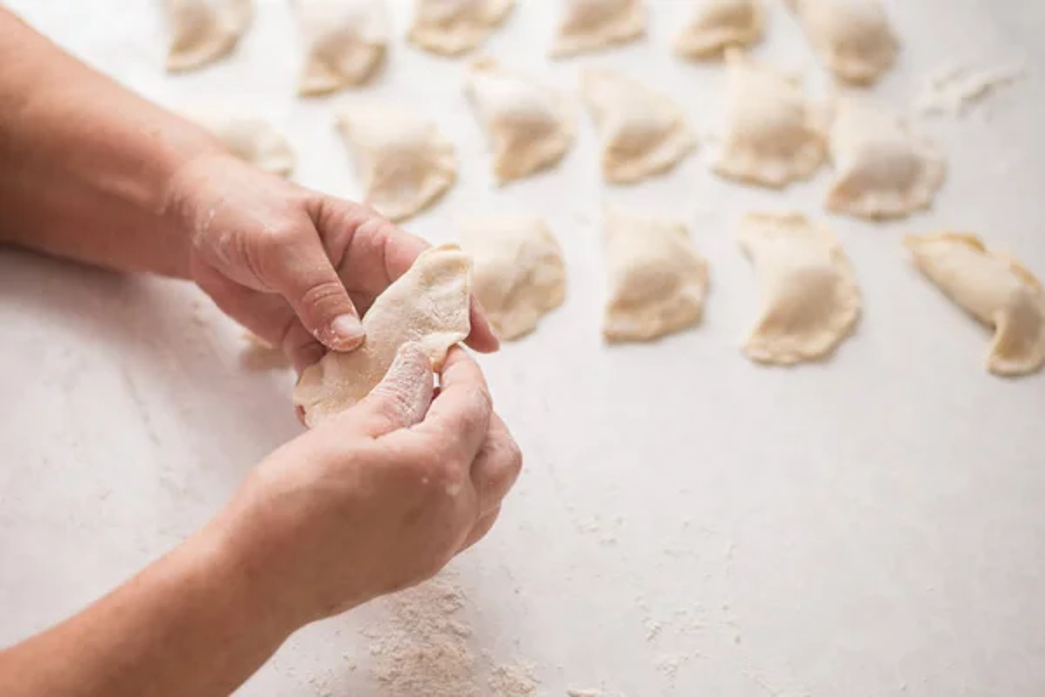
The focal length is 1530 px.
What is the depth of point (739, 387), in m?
0.69
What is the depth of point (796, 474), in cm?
66.2
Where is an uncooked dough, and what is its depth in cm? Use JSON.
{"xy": [392, 328], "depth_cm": 58.1}
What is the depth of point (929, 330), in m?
0.71
